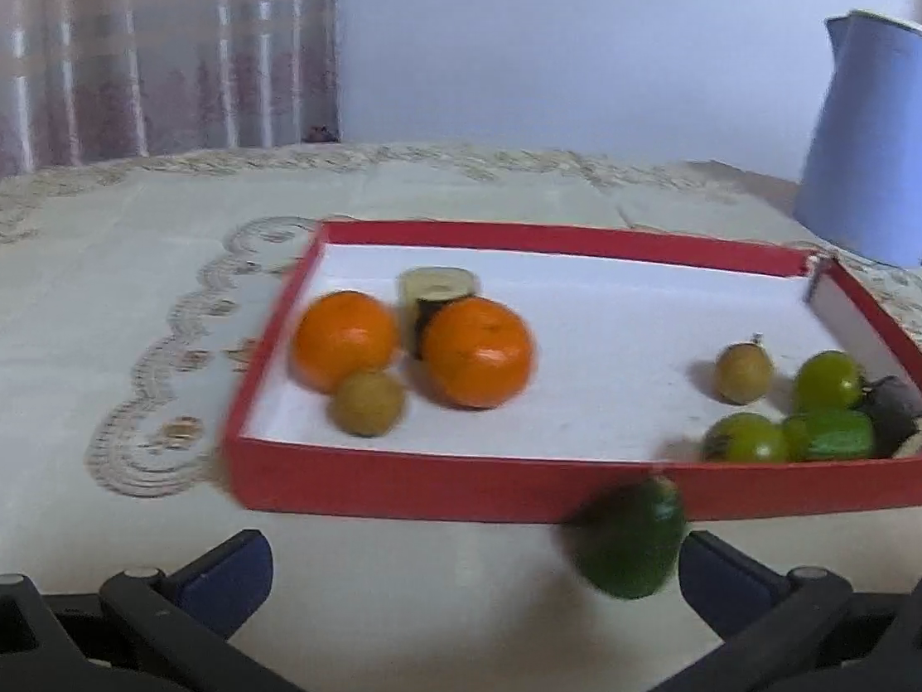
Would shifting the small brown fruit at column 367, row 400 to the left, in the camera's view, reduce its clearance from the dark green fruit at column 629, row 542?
No.
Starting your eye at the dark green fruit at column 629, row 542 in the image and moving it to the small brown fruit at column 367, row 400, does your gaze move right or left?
Left.
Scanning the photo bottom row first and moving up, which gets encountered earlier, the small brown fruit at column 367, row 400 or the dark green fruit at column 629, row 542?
The dark green fruit.
